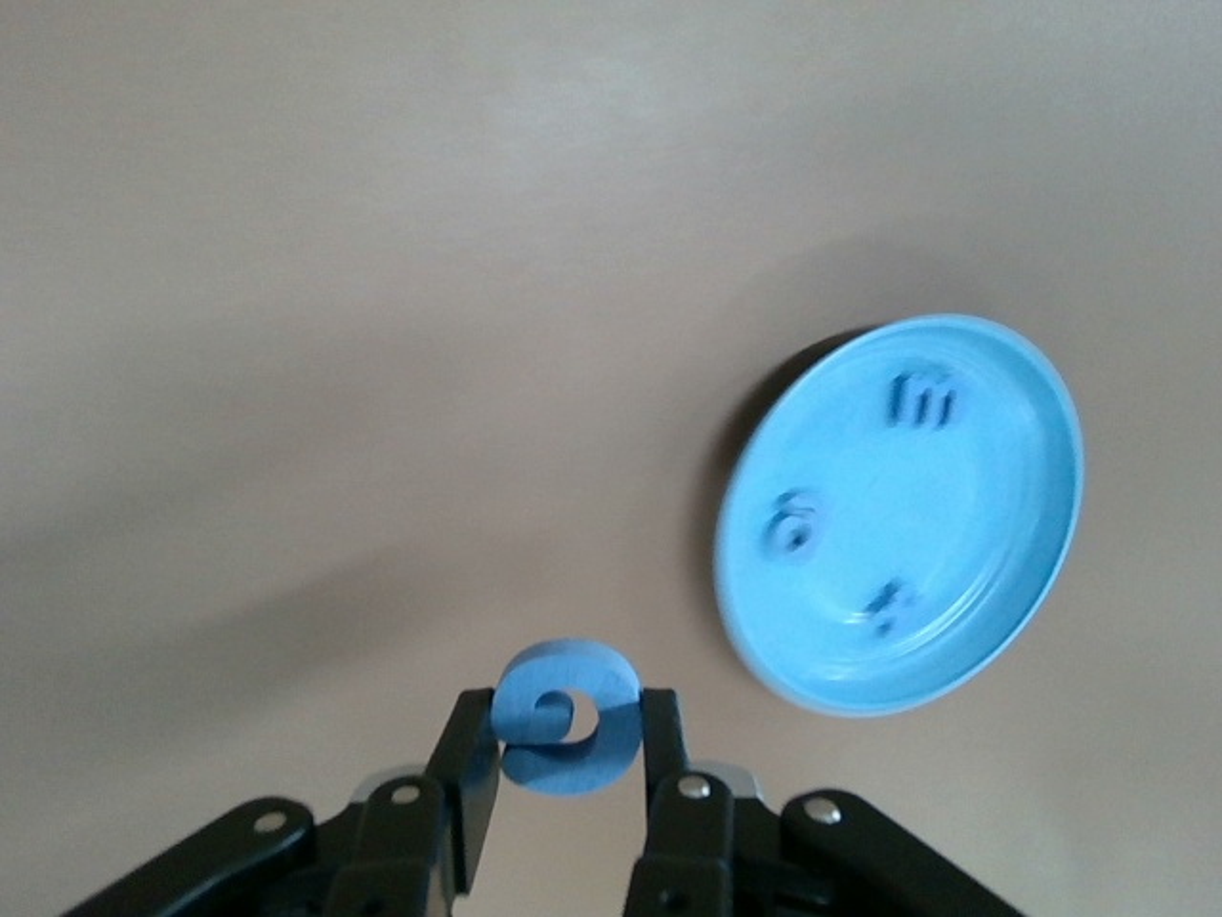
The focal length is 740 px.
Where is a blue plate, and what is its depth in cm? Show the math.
Position in the image: (902, 505)
Edge pixels: (804, 704), (994, 323)
Apparent size = sqrt((994 - 804)^2 + (704 - 323)^2) = 426 px
Real size: about 19.8 cm
Distance from the camera = focal length * real size / apparent size = 740 * 19.8 / 426 = 34.4 cm
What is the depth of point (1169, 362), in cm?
39.7
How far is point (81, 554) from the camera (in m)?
0.273
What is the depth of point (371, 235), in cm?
27.3
